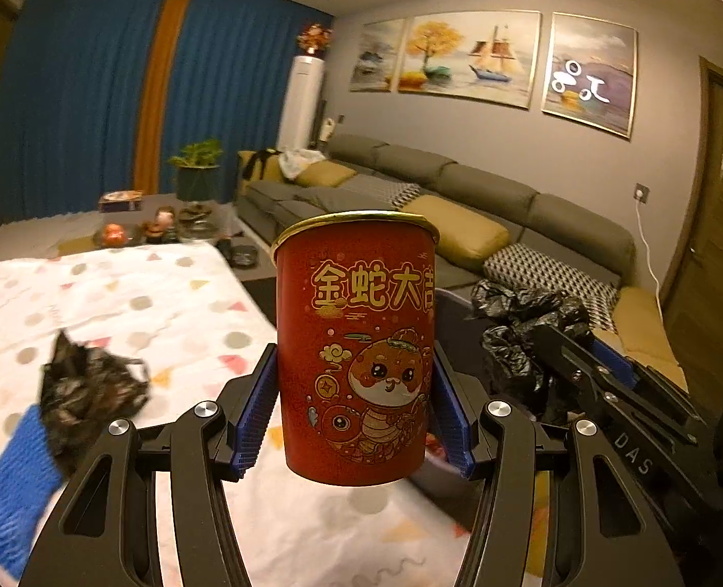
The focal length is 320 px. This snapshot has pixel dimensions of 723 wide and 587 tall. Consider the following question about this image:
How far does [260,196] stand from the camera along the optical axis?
2145mm

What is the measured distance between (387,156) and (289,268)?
237.0cm

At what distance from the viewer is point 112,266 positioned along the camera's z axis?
0.390m

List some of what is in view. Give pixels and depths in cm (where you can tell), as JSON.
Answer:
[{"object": "red paper cup", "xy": [357, 350], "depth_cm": 8.3}, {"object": "blue mesh sleeve", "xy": [18, 474]}]

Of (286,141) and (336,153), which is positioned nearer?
(336,153)

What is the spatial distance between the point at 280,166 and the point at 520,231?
1989mm

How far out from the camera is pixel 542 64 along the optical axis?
131.7 cm

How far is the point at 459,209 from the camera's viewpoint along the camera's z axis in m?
1.665

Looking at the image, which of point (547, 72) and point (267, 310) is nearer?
point (267, 310)

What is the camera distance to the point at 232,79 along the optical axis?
7.817ft

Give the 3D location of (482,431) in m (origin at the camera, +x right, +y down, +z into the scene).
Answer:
(0.031, 0.035, 0.070)

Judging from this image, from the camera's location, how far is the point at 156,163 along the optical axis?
230.9 cm

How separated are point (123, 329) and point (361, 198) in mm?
1767

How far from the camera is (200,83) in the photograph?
2.205 m

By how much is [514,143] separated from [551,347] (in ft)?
6.503

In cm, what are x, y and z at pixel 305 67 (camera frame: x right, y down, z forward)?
(-56.3, -228.2, 253.7)

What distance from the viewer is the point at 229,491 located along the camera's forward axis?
184 mm

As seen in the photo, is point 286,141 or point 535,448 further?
point 286,141
